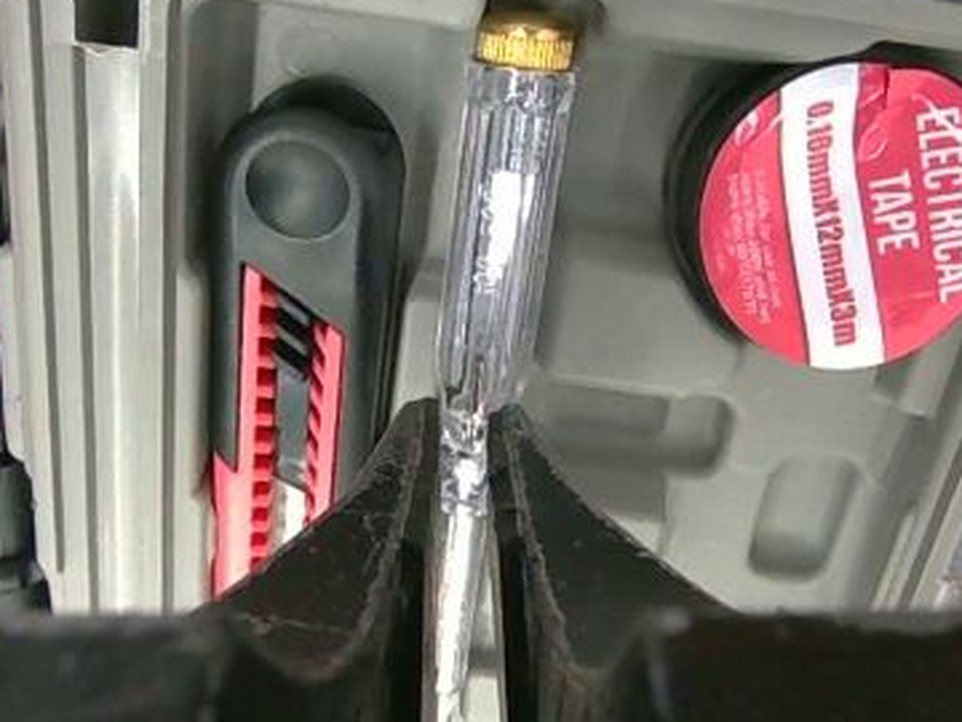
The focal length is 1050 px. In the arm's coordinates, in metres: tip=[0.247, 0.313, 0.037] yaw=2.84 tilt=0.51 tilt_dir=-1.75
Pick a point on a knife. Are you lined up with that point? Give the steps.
Knife: pixel (295, 330)
Spot straight below the gripper: (472, 356)
Error right in the picture ≈ -0.024 m
Error up in the picture ≈ 0.012 m
Picture right, in the arm's axes = (cos(yaw), sin(yaw)) = (cos(2.84), sin(2.84)) = (-0.955, 0.297)
Picture up, in the arm's axes = (-sin(yaw), cos(yaw)) = (-0.297, -0.955)
Move = error right · picture right + error up · picture up = -0.024 · (-0.955, 0.297) + 0.012 · (-0.297, -0.955) = (0.019, -0.019) m
New position = tip + move = (0.247, 0.313) + (0.019, -0.019) = (0.266, 0.294) m
Distance to move = √(0.019² + (-0.019)²) = 0.027 m
Lined up (within 0.02 m)? 0.027 ≥ 0.02, so no
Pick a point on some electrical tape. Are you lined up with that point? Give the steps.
Electrical tape: pixel (856, 215)
Spot straight below the gripper: (472, 356)
Error right in the picture ≈ 0.052 m
Error up in the picture ≈ 0.032 m
Picture right, in the arm's axes = (cos(yaw), sin(yaw)) = (cos(2.84), sin(2.84)) = (-0.955, 0.297)
Picture up, in the arm's axes = (-sin(yaw), cos(yaw)) = (-0.297, -0.955)
Move = error right · picture right + error up · picture up = 0.052 · (-0.955, 0.297) + 0.032 · (-0.297, -0.955) = (-0.059, -0.015) m
New position = tip + move = (0.247, 0.313) + (-0.059, -0.015) = (0.188, 0.298) m
Distance to move = √((-0.059)² + (-0.015)²) = 0.061 m
Lined up (within 0.02 m)? 0.061 ≥ 0.02, so no
